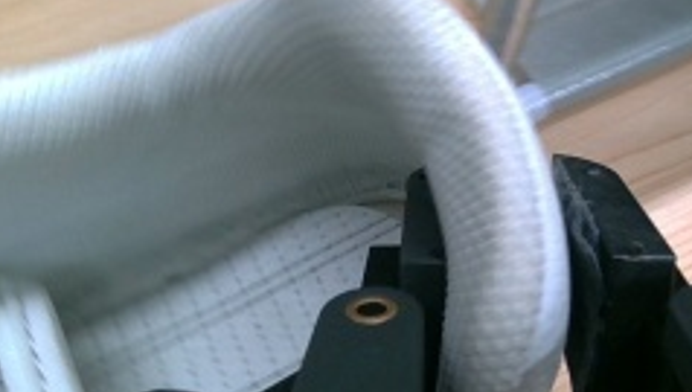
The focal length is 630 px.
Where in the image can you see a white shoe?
(161, 187)

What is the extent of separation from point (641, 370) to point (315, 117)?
6.4 centimetres

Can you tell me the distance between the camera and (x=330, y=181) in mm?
139

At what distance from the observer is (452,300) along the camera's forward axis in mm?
77

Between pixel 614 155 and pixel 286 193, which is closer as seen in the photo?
pixel 286 193

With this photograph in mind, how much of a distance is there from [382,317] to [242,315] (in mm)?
69

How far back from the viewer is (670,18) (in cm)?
18.3

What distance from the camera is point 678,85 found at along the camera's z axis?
18.3cm

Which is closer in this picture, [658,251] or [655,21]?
[658,251]

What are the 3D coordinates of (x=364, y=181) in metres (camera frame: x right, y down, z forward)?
(0.005, -0.003, 0.140)

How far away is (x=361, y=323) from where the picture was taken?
7.3cm

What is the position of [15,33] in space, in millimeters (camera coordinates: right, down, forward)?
(-91, -46, 191)

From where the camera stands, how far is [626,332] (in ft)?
0.24

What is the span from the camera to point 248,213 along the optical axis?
0.14 meters

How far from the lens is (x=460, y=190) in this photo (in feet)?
0.26

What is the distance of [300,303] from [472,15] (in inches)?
4.15

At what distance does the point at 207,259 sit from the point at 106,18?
9.2 centimetres
